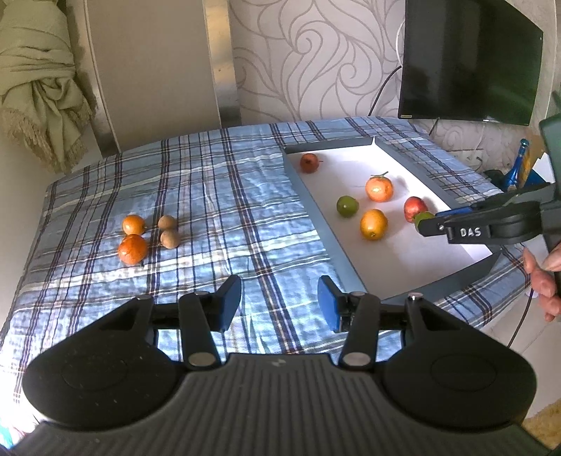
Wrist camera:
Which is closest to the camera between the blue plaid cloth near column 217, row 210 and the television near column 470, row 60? blue plaid cloth
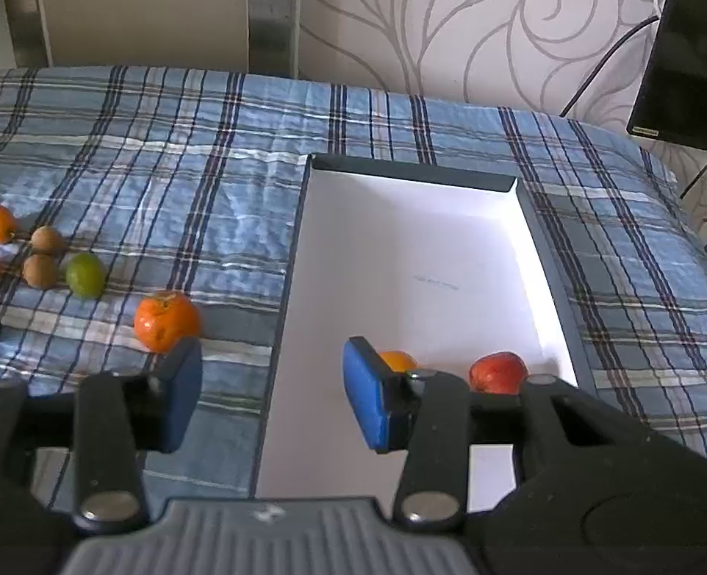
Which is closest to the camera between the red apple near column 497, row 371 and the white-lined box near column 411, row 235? red apple
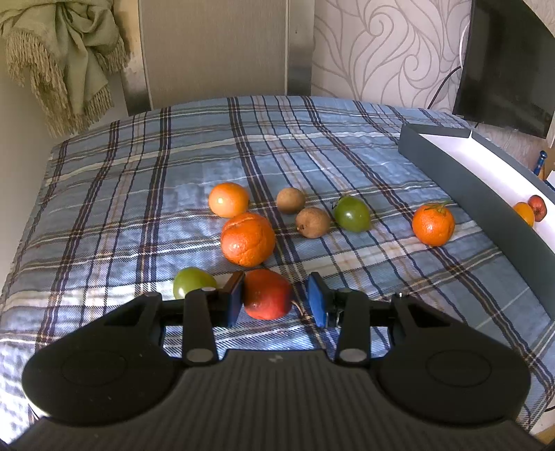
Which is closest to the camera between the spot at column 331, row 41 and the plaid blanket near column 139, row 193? plaid blanket near column 139, row 193
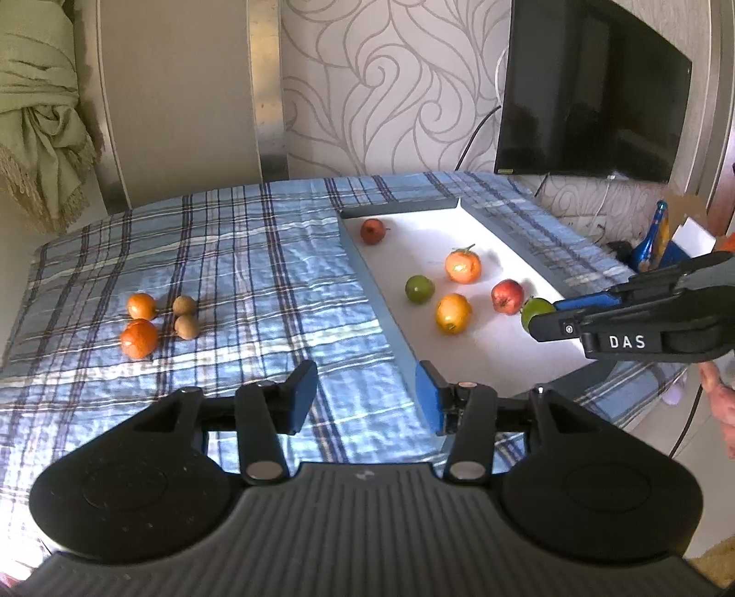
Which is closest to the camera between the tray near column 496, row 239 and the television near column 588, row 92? tray
